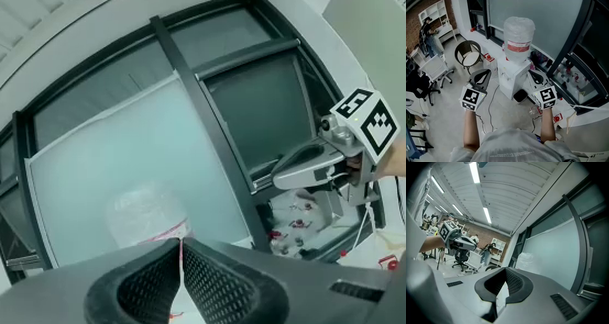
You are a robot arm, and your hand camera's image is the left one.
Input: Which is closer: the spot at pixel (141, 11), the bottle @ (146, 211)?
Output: the bottle @ (146, 211)
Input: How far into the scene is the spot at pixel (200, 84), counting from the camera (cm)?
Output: 101.5 cm
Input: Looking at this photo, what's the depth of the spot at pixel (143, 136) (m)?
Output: 1.088 m
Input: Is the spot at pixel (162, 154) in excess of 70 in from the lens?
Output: no
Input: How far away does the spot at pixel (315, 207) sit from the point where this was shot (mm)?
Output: 1475 mm
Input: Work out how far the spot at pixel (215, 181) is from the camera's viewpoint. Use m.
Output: 1.063 m
